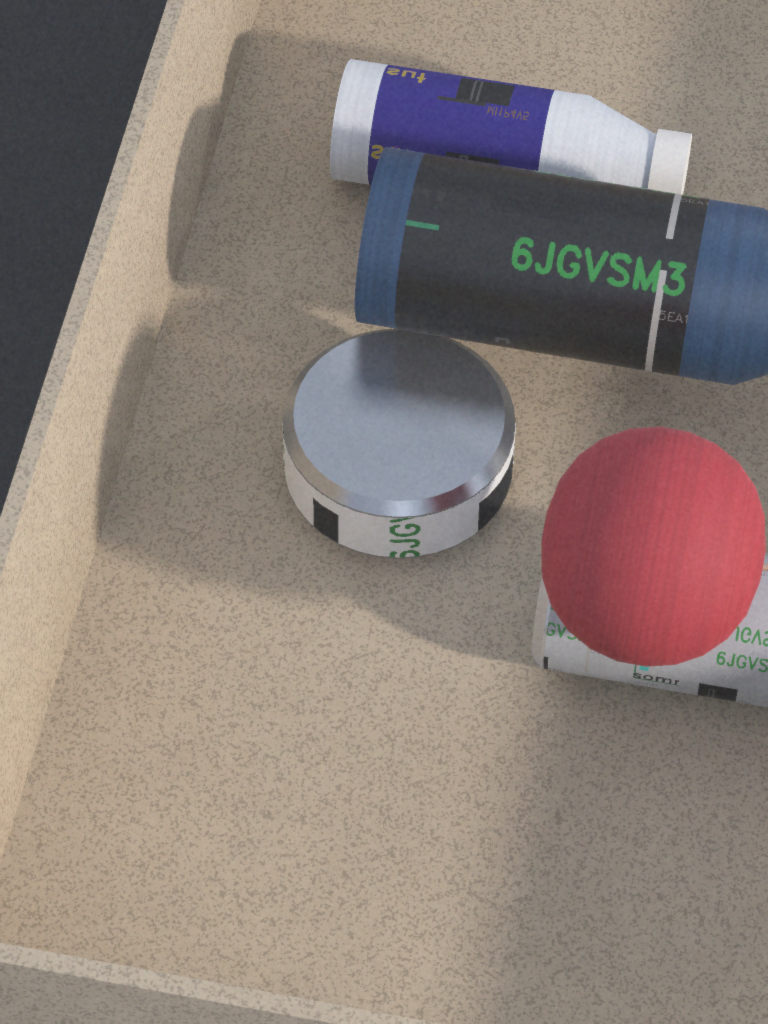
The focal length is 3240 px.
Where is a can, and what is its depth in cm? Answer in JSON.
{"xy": [398, 443], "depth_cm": 117.2}
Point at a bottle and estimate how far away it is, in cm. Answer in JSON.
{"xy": [495, 128], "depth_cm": 124.5}
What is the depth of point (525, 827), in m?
1.123
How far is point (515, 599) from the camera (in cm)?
117.6
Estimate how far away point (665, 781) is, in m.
1.133
